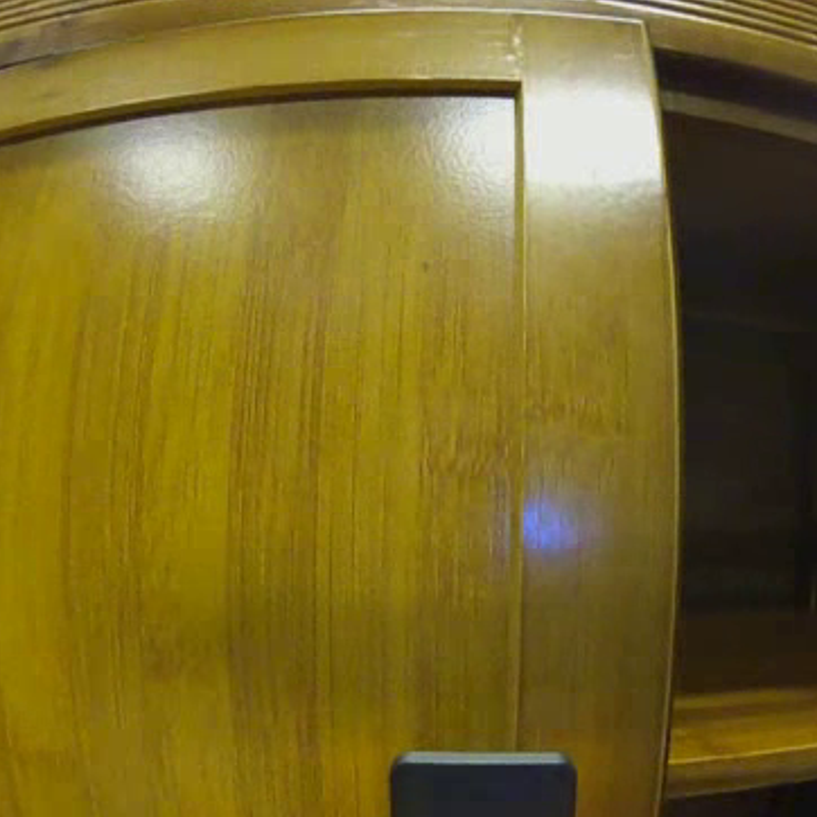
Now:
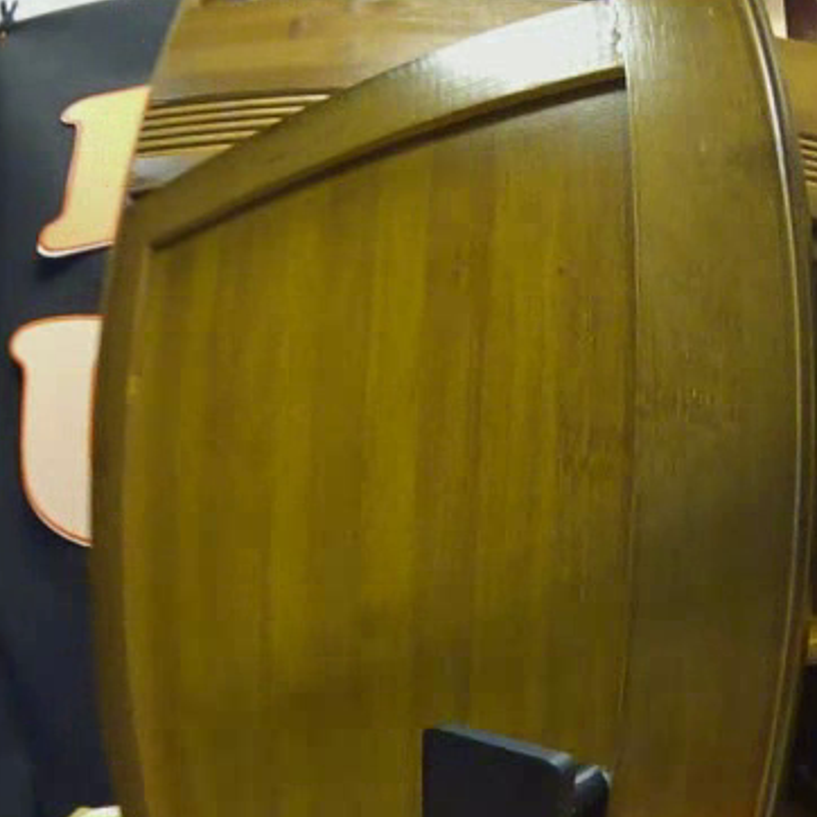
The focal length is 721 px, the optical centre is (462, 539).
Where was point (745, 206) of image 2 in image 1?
moved
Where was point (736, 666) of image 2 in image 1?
moved
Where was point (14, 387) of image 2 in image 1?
out of view
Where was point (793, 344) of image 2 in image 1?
moved
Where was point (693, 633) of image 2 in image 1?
moved
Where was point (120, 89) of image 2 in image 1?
hidden
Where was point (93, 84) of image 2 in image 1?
hidden
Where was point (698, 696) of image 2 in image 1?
moved
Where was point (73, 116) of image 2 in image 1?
out of view
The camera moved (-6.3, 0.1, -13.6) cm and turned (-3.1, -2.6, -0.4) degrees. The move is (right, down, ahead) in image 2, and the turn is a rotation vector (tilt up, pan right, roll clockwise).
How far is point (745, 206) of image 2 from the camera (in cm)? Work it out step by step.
Match in image 1: it moved, so can't triangulate
Depth ≈ 12.3 cm
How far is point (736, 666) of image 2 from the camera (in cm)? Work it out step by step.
Match in image 1: it moved, so can't triangulate
Depth ≈ 13.2 cm
